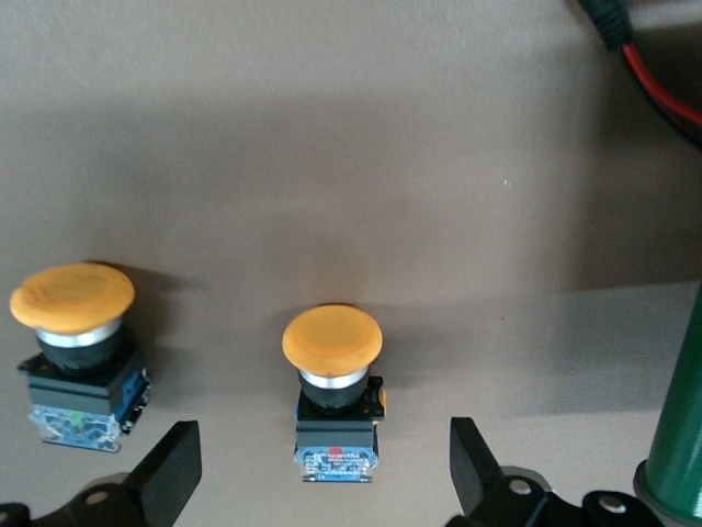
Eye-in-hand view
1. Is the yellow button seen at <74, 299> within a radius of 20 cm around the gripper fingertips? (yes/no)
Yes
